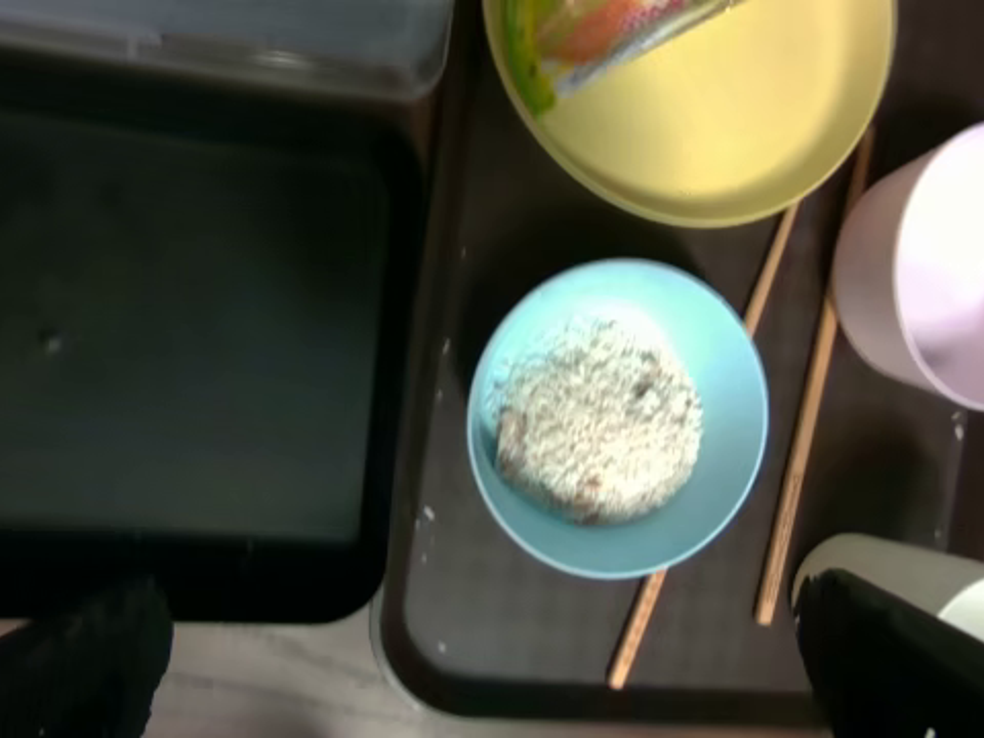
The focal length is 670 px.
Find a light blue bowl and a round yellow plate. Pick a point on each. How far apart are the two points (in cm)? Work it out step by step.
Light blue bowl: pixel (620, 288), depth ≈ 26.8 cm
Round yellow plate: pixel (706, 134), depth ≈ 29.5 cm
Gap across the image ≈ 8.4 cm
Depth gap = 29.5 - 26.8 = 2.7 cm
Distance = √(gap across the image² + depth gap²) = √(8.4² + 2.7²) = 8.8 cm
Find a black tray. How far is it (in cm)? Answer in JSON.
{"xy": [121, 238], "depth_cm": 25.5}
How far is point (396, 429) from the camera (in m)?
0.274
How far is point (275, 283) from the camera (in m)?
0.267
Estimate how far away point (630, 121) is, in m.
0.288
